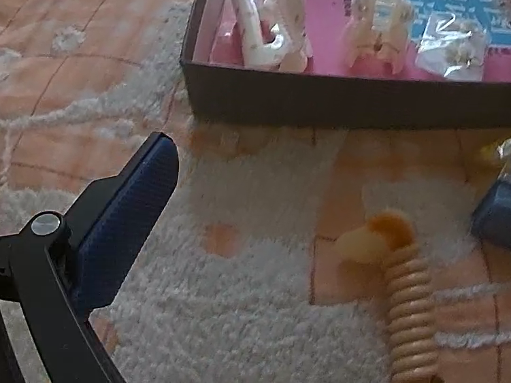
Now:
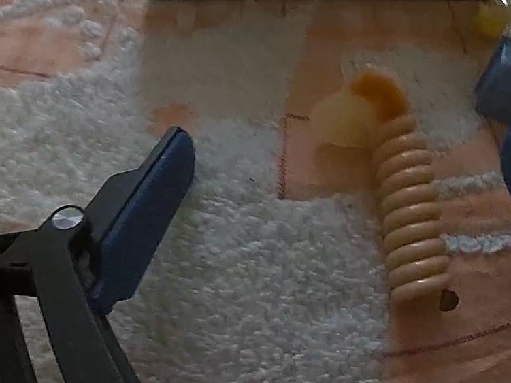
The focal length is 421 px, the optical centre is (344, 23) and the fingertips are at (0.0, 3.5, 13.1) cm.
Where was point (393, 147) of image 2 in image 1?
[400, 270]
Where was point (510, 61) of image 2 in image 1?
[502, 201]
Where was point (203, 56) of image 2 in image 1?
[245, 181]
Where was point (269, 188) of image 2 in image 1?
[301, 296]
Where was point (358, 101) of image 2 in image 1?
[374, 236]
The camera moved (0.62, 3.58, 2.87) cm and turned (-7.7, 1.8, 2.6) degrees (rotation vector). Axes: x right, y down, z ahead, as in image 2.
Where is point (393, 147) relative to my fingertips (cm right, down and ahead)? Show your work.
Match in image 1: (400, 270)
Lens distortion: too large to triangulate
Depth ≈ 12.2 cm
Right of the camera = (x - centre x) * depth / focal length = (393 - 344) * 12.2 / 421 = 1.4 cm
Down from the camera = (y - centre y) * depth / focal length = (147 - 23) * 12.2 / 421 = 3.6 cm
From the fingertips = (right, down, depth) - fingertips = (1.4, 3.6, 12.2) - (0.0, 3.5, 13.1) = (1.4, 0.1, -0.9) cm
Would the fingertips close on that exact spot? yes
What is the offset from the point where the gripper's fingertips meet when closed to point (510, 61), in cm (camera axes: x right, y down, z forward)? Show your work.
Match in image 1: (502, 201)
Lens distortion: too large to triangulate
Depth ≈ 13.3 cm
Right of the camera ≈ 5.6 cm
Down from the camera ≈ 1.3 cm
From the fingertips = (right, down, depth) - fingertips = (5.6, 1.3, 13.3) - (0.0, 3.5, 13.1) = (5.6, -2.2, 0.2) cm
Would the fingertips close on that exact spot? no
